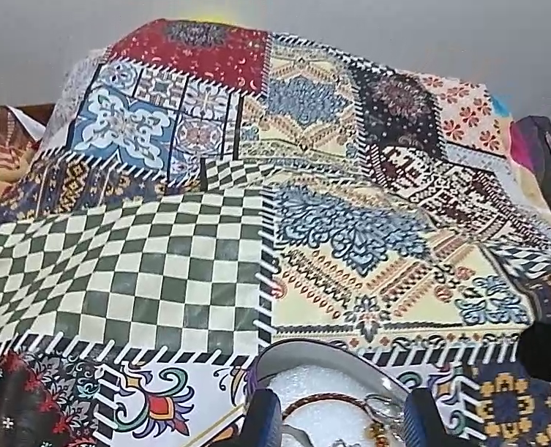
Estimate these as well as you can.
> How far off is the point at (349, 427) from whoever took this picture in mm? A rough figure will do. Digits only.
186
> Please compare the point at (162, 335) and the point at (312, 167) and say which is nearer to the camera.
point at (162, 335)
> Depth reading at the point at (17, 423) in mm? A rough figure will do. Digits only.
187
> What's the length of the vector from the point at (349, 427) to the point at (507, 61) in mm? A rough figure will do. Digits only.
1586
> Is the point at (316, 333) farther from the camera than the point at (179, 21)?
no
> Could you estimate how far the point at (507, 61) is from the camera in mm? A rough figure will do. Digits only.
1386
